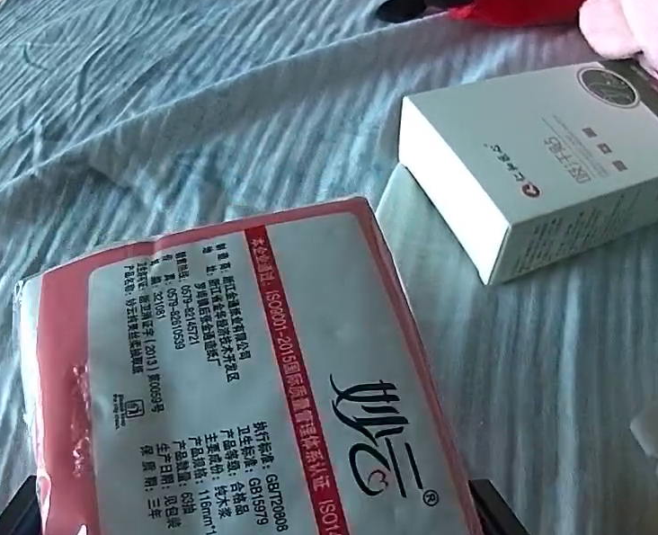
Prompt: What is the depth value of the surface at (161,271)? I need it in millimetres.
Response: 108

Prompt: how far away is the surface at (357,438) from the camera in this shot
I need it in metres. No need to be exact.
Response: 0.09

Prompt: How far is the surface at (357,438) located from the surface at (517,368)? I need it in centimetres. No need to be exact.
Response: 11

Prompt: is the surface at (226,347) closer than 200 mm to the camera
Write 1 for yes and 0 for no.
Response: 1

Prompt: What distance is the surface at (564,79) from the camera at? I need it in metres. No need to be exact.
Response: 0.23

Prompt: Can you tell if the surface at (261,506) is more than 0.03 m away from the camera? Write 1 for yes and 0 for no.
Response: 1

